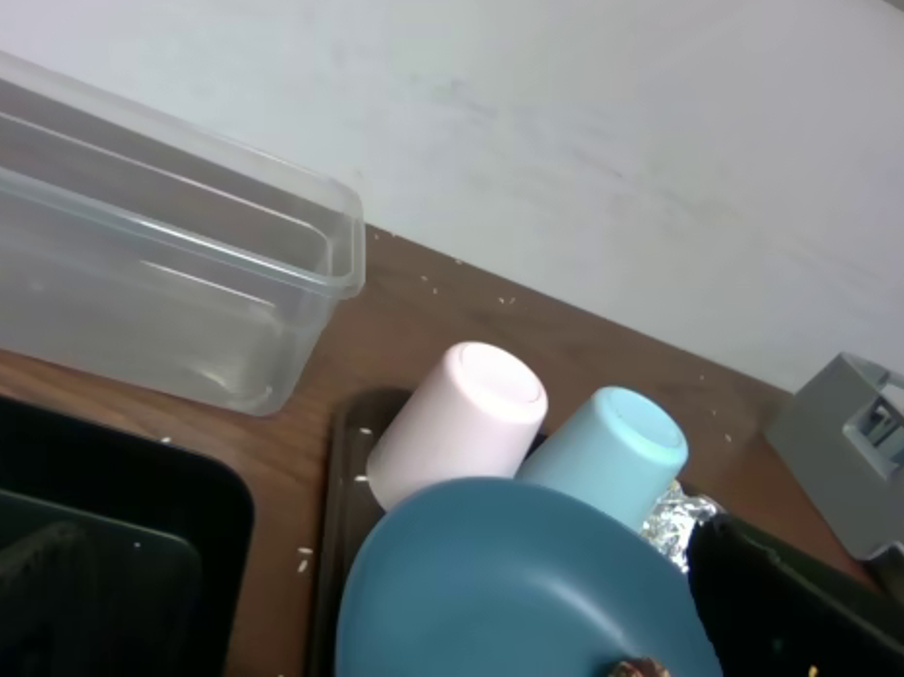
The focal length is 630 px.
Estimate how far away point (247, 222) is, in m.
0.398
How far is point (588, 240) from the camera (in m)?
0.625
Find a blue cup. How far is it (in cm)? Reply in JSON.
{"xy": [611, 460], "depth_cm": 31.5}
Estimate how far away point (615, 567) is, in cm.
30.4
